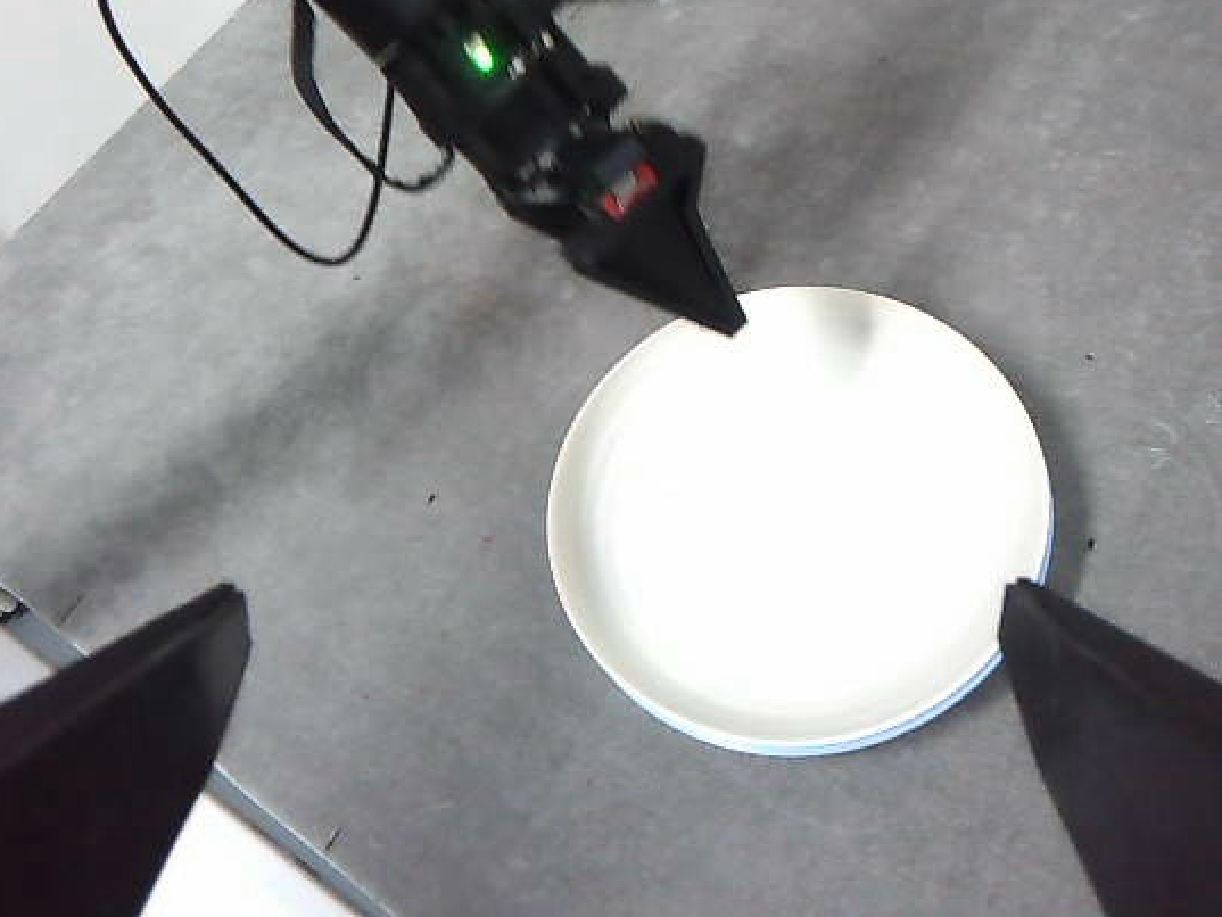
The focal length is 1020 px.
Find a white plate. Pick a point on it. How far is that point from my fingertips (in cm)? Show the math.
Where the fingertips would meet: pixel (631, 614), depth ≈ 12.3 cm
White plate: pixel (799, 508), depth ≈ 44.0 cm
Ahead = object depth − fingertip depth = 44.0 − 12.3 = 31.7 cm
Right of the fingertips ≈ 7.5 cm
Down from the fingertips ≈ 3.1 cm
Total distance = √(ahead² + right² + down²) = √(31.7² + 7.5² + 3.1²) = 32.7 cm
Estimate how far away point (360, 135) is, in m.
0.71
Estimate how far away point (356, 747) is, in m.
0.45
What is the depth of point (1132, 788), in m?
0.10
